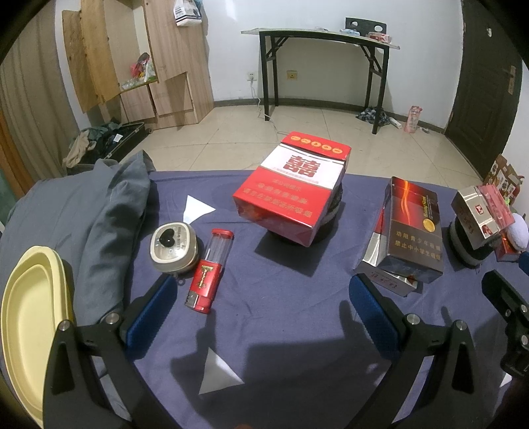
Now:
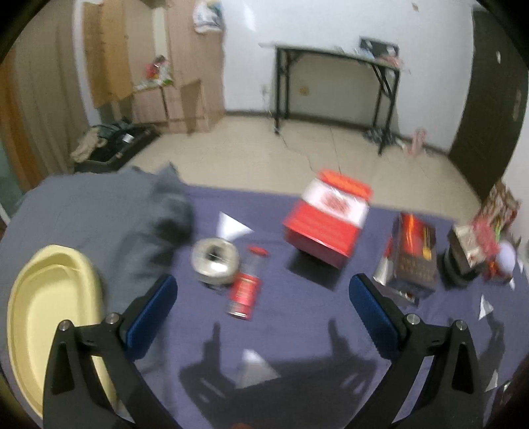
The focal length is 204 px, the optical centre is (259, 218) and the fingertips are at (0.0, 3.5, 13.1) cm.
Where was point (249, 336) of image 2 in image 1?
[210, 333]
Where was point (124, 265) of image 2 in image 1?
[85, 258]
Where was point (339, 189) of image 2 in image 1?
[308, 152]
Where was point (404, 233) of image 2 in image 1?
[397, 200]
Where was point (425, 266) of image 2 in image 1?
[428, 242]
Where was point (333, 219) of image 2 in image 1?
[299, 186]
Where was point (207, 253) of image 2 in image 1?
[163, 239]
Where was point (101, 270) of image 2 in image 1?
[71, 266]
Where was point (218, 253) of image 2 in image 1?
[174, 238]
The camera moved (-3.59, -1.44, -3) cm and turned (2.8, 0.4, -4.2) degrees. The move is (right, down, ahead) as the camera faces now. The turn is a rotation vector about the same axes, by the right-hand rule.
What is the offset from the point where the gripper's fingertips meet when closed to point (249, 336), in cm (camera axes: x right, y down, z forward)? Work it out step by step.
In image 1: (210, 333)
Lens distortion: too large to triangulate
Depth ~ 16.2 cm
Right of the camera ~ -0.9 cm
Down from the camera ~ 10.7 cm
From the fingertips = (right, down, depth) - fingertips = (-0.9, 10.7, 16.2) - (0.0, 3.5, 13.1) = (-0.9, 7.2, 3.1) cm
Is that point where the fingertips would close? no
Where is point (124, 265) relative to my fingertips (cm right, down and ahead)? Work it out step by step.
In image 1: (85, 258)
Lens distortion: too large to triangulate
Depth ~ 16.6 cm
Right of the camera ~ -13.4 cm
Down from the camera ~ 4.6 cm
From the fingertips = (right, down, depth) - fingertips = (-13.4, 4.6, 16.6) - (0.0, 3.5, 13.1) = (-13.4, 1.1, 3.5) cm
Is that point where the fingertips would close? no
